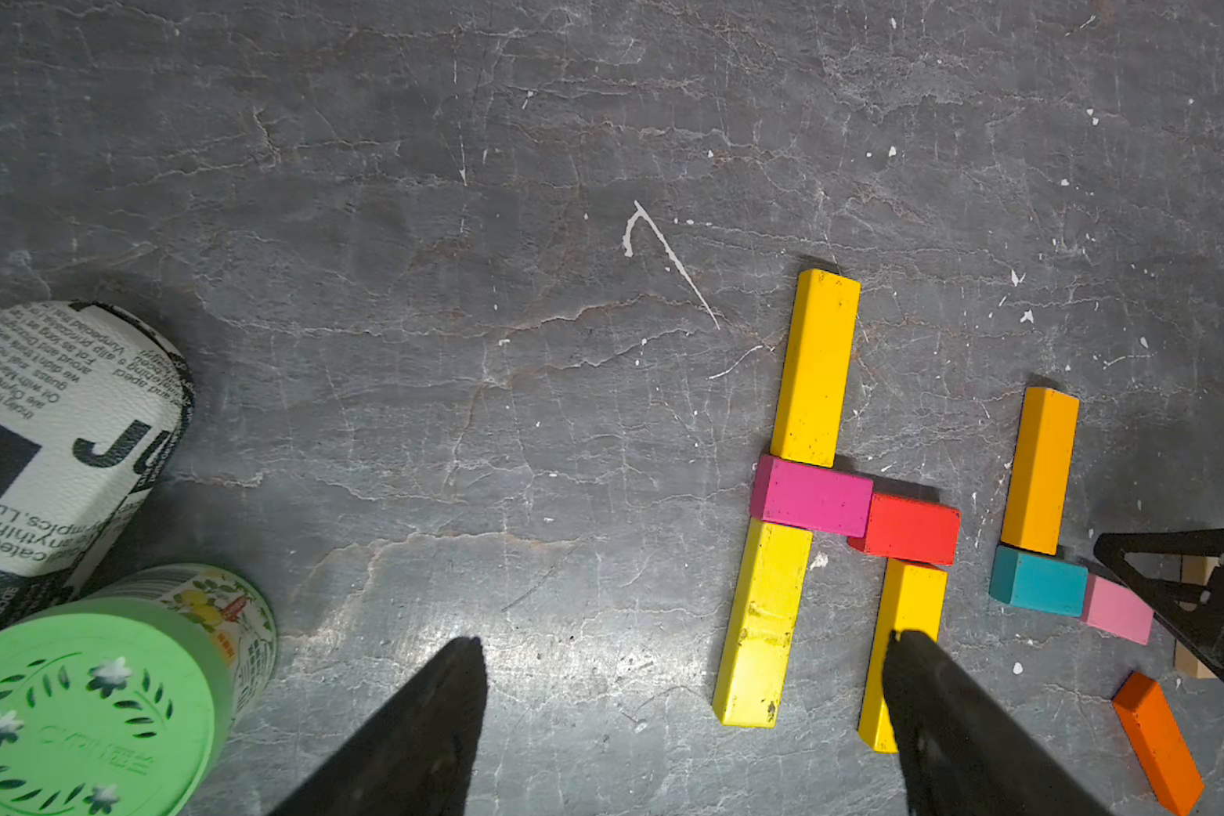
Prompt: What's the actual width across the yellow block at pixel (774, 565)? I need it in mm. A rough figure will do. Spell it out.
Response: thirty-two millimetres

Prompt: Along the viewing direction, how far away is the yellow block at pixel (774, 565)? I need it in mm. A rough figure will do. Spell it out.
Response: two hundred fifty-three millimetres

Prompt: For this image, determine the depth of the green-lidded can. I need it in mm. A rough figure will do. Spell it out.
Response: one hundred forty-six millimetres

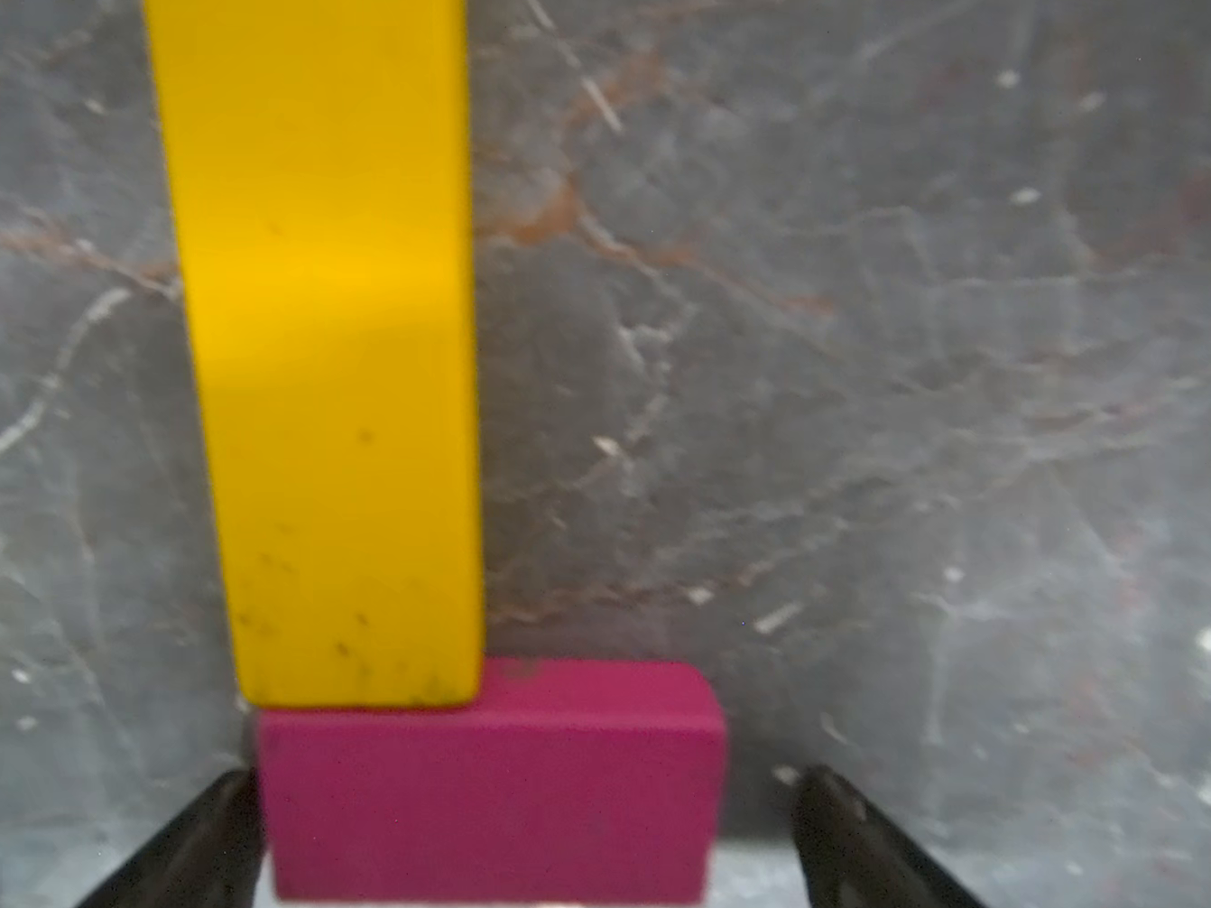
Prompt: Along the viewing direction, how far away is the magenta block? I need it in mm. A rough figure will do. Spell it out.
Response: seventy-nine millimetres

